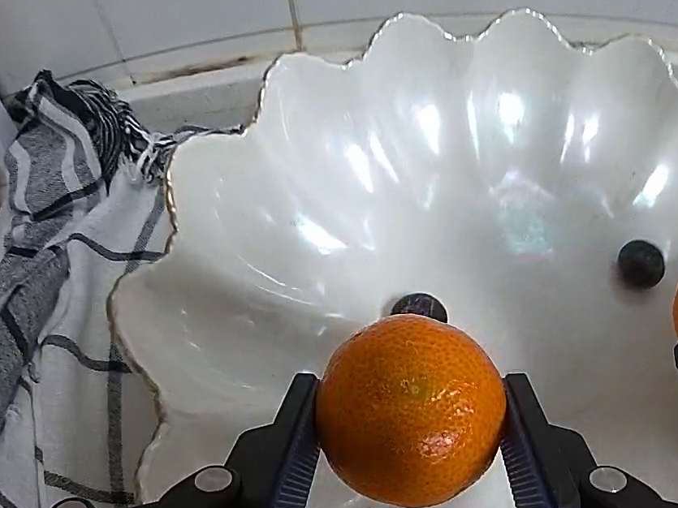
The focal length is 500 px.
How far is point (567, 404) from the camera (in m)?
0.179
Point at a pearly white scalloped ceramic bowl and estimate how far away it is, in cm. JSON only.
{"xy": [334, 162], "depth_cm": 21.1}
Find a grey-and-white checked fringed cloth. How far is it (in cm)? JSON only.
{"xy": [34, 276], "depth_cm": 19.7}
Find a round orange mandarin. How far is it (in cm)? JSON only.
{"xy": [413, 411], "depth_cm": 9.4}
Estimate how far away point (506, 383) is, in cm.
11.2
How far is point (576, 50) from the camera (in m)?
0.230
